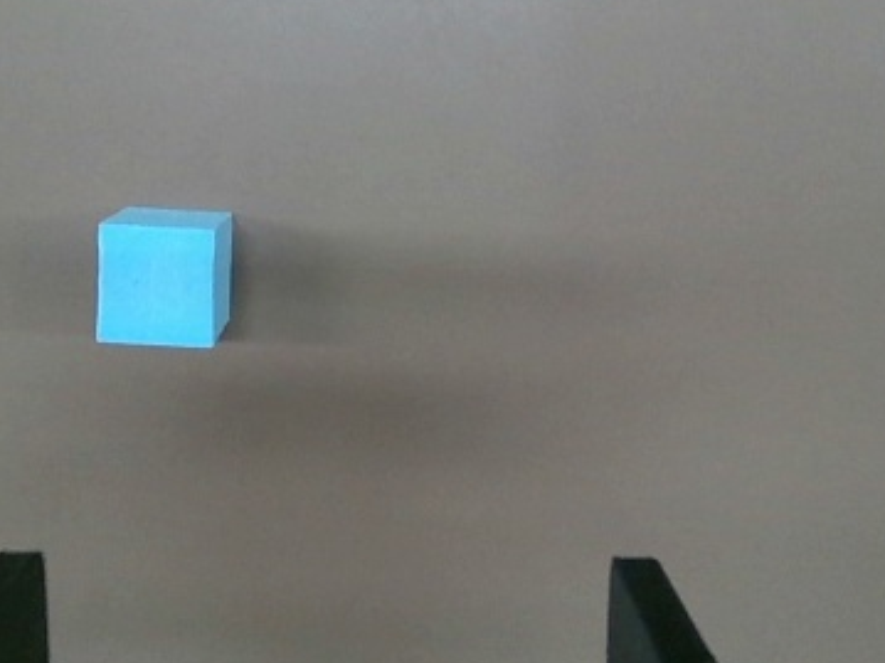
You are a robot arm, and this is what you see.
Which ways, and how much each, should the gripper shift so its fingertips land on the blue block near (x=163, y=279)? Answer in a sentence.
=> Your fingertips get to the blue block near (x=163, y=279) if you move the hand 10.4 cm left, 0.3 cm up and 31.3 cm forward.
